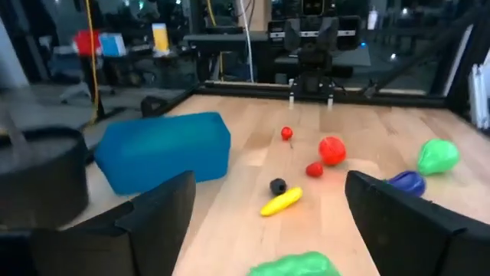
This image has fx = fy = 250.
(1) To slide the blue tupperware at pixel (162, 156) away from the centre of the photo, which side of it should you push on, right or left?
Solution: right
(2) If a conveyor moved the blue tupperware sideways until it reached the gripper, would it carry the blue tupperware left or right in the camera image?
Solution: right
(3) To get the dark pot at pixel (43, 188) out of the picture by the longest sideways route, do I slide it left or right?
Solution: right
